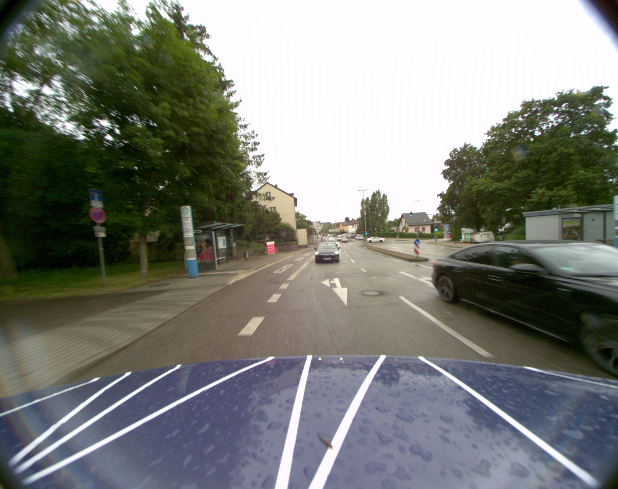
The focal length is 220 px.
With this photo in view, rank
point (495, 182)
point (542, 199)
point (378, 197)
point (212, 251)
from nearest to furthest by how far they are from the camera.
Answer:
point (212, 251)
point (542, 199)
point (495, 182)
point (378, 197)

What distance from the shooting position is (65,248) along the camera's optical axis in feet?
39.5

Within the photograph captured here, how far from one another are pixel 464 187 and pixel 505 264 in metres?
41.1

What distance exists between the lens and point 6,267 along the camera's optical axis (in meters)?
9.05

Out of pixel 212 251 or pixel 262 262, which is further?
pixel 262 262

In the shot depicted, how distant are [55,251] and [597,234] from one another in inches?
1519

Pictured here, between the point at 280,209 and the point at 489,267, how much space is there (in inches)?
1414

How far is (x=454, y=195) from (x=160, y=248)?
43.7m

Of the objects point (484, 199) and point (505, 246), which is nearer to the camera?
point (505, 246)

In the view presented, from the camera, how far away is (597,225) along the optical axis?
1742 centimetres

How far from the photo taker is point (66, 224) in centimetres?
1171

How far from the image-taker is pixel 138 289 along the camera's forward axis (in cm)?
882

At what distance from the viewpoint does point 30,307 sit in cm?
662

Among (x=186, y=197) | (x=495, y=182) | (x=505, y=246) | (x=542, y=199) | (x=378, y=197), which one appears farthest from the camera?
(x=378, y=197)

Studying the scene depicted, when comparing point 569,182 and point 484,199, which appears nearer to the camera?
point 569,182

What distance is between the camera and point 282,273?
12050 mm

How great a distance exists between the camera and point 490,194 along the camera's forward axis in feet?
89.7

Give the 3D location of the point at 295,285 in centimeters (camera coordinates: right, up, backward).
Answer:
(-59, -152, -861)

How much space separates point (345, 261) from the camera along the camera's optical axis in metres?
17.4

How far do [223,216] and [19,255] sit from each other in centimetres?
1051

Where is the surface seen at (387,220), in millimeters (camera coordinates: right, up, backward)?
(26761, 9119, -75053)

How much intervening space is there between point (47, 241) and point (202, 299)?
12.4m

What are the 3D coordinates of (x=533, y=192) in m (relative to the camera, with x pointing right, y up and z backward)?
(26.22, 6.37, -25.45)
